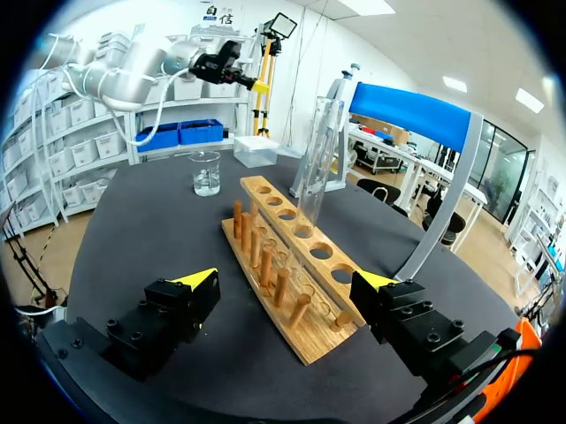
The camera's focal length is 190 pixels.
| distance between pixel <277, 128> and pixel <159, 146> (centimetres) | 164.4 |
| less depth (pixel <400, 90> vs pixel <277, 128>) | pixel <400, 90> |
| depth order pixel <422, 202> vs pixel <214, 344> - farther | pixel <422, 202> |
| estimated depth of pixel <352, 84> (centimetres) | 26.6 |
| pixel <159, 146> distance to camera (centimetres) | 130.0 |
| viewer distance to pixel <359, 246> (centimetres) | 29.6 |
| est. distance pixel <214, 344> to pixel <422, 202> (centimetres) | 324.4 |
